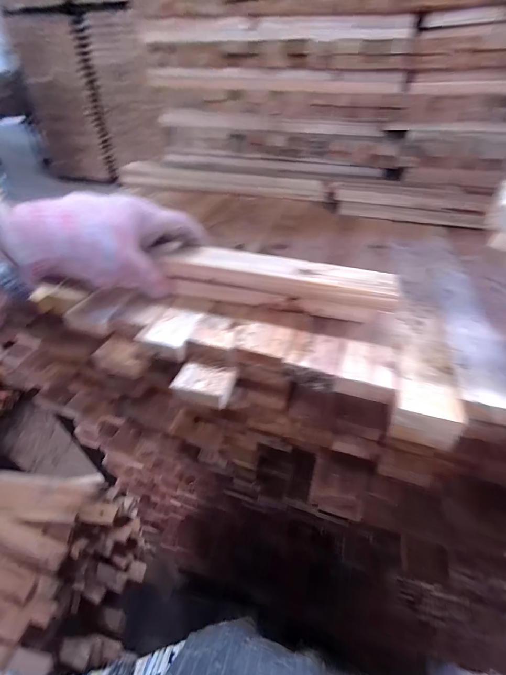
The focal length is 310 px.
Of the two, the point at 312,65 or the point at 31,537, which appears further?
the point at 31,537

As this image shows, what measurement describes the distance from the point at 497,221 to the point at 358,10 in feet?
1.610

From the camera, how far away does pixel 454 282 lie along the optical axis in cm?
34.2

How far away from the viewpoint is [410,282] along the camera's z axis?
338mm

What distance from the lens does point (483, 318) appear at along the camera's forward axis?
28.6 cm

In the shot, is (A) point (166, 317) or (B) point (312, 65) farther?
(B) point (312, 65)

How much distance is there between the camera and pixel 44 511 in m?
0.829

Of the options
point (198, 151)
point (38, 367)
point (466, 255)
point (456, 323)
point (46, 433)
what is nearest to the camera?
point (456, 323)

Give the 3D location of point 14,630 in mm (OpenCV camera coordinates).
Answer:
(-522, 642, 677)

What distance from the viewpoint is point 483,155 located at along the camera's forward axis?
0.518m

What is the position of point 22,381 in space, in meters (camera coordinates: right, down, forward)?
(-0.320, 0.061, 0.429)

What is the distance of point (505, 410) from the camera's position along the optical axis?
0.683ft

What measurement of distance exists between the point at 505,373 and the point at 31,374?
0.532m

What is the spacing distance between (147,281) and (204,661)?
0.290m

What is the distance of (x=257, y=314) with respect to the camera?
28.7 cm

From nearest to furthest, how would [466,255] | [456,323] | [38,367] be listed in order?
[456,323], [466,255], [38,367]

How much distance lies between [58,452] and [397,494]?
5.792 ft

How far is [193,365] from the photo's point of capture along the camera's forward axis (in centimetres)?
25.7

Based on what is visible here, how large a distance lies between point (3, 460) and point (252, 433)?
1.128 m

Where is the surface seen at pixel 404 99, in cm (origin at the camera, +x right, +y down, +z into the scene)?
(25.4, -39.8, 51.7)

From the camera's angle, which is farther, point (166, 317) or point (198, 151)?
point (198, 151)

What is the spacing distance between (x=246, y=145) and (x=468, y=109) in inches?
15.31

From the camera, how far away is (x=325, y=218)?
490 mm
